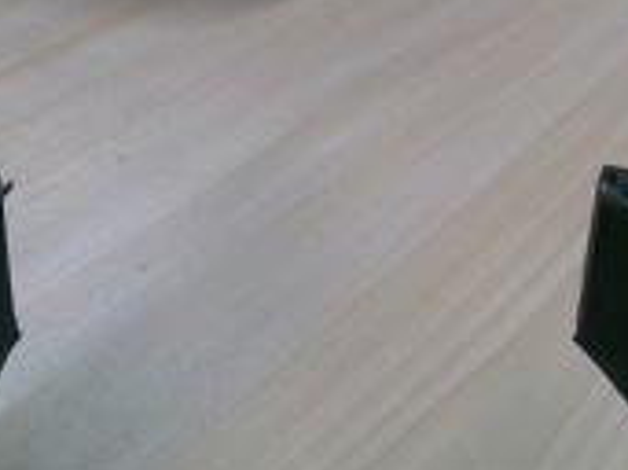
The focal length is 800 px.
[request] what is distance of pixel (148,60) to the camera
(in mm) Format: JSON
[reply] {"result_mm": 176}
[request] From where this photo was taken, how far away is pixel (325,42) in mm? Format: JSON
[reply] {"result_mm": 199}
[request] Check whether pixel (89,174) lies at a greater depth than pixel (453,27). Format: JSON
[reply] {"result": false}
[request] What's the depth of pixel (574,134) in this frame in mm? Format: JSON
[reply] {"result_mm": 216}
[request] Estimate depth: pixel (299,16). (in mm) Format: JSON
[reply] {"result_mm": 199}
[request] Is distance camera to pixel (431,324) smaller than 370 millimetres? Format: JSON
[reply] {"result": true}
[request] Estimate the true distance between pixel (148,60) and pixel (453,27). (in mm) Format: JSON
[reply] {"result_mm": 88}
